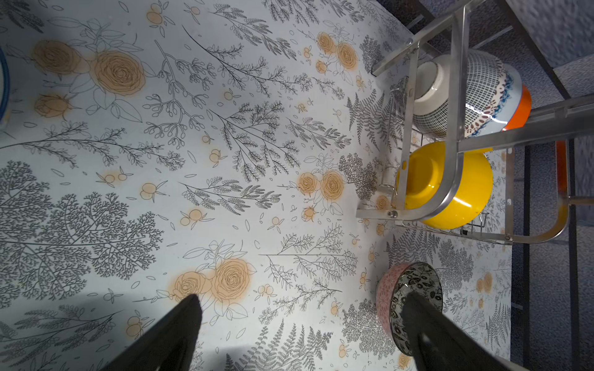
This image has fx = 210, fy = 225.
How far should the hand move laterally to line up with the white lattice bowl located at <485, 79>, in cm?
Close to 21.9 centimetres right.
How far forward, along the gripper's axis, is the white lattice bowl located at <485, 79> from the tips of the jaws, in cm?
Approx. 20.9 centimetres.
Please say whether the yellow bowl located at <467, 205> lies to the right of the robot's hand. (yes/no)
Yes.
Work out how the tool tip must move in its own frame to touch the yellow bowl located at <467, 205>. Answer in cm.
The gripper should go 18.7 centimetres right, 3.7 centimetres down and 13.6 centimetres forward.
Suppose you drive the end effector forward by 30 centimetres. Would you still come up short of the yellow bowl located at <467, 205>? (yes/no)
No.
